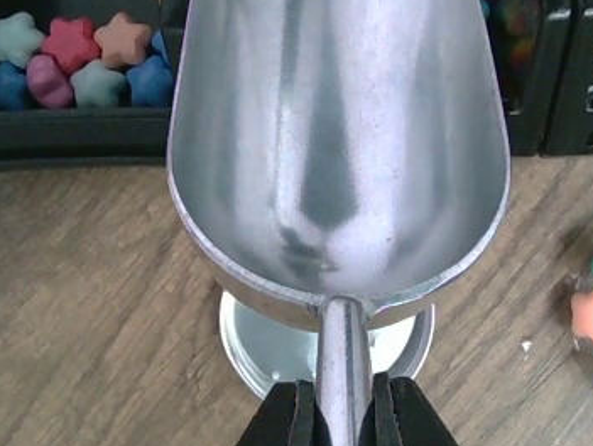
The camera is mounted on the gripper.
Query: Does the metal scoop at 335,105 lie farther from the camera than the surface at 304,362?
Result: Nope
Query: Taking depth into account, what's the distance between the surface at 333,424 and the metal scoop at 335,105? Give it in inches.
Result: About 2.3 in
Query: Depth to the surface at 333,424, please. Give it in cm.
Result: About 8.2 cm
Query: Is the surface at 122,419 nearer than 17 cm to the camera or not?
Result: Nope
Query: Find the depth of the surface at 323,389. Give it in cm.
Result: About 8.5 cm
